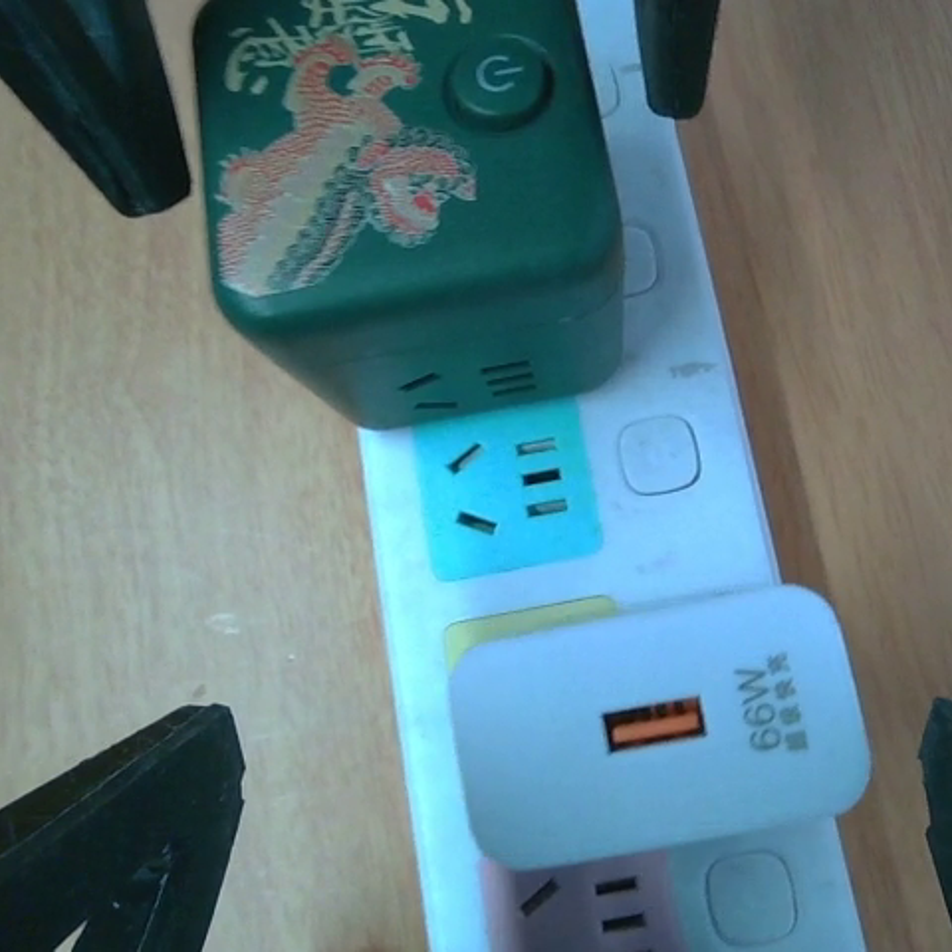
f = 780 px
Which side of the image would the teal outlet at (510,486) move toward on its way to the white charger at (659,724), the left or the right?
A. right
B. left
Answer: A. right
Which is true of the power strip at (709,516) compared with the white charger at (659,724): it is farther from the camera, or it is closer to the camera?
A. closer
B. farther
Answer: B. farther
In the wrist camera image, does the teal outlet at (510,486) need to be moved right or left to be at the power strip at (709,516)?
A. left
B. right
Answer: B. right
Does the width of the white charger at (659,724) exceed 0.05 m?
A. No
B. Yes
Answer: A. No
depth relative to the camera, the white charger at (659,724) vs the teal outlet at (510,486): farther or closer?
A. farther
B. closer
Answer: B. closer
